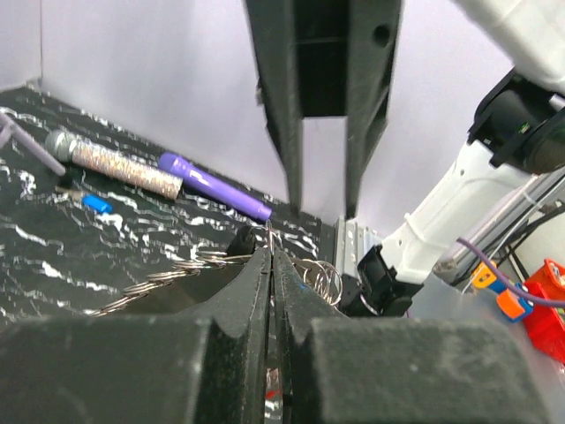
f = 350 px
pixel [470, 86] distance from lens:
0.61 m.
pixel [226, 79] distance from lens:
0.67 m.
pixel [32, 16] distance from lens:
0.67 m.
pixel [222, 27] distance from lens:
0.63 m.
pixel [96, 252] distance from lens:
0.49 m.
pixel [553, 240] distance from lens:
2.60 m.
pixel [280, 126] to pixel [96, 252] straight line:
0.42 m.
